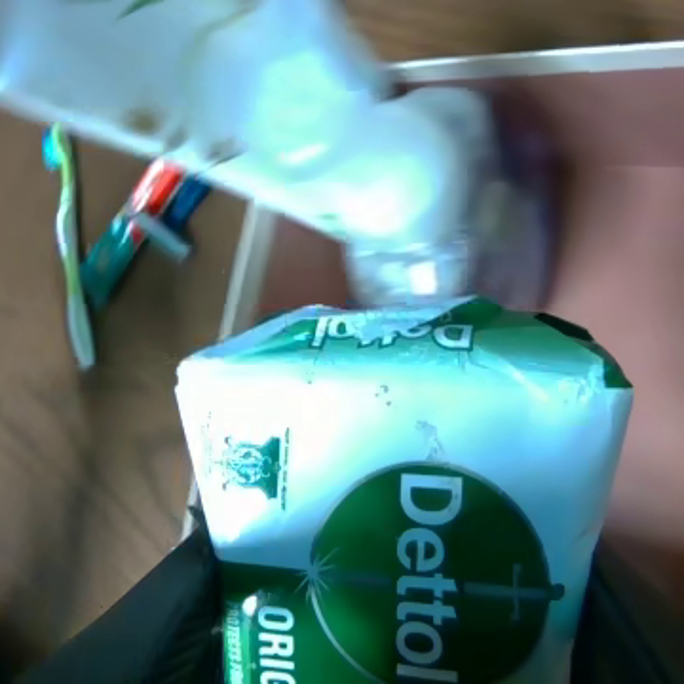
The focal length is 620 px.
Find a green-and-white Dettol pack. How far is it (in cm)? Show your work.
Pixel: (403, 430)
Endpoints: (200, 491), (607, 491)
Apparent size = 607 − 200 = 407 px
Physical size ≈ 4.8 cm
Depth = focal length × physical size ÷ apparent size = 620 × 4.8 ÷ 407 = 7.3 cm
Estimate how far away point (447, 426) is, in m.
0.068
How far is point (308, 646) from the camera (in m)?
0.075
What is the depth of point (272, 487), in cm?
7.3
